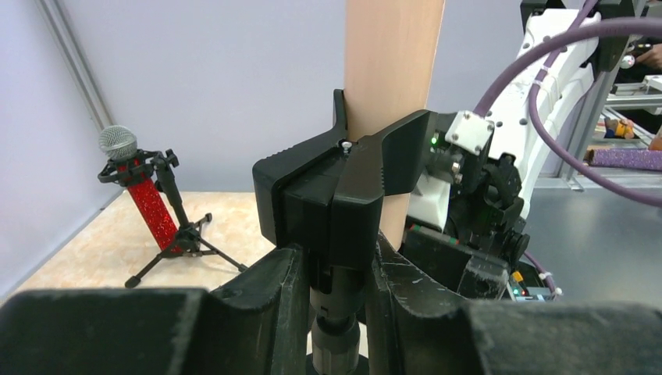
Is the spot at <135, 65> or is the spot at <347, 108> the farther one from the camera? Answer: the spot at <135, 65>
Compute the depth of the spot at <357, 265> in camera coordinates. In cm, please. Answer: 9.7 cm
How much distance separates the camera from the spot at <244, 301> in cm? Answer: 6.8 cm
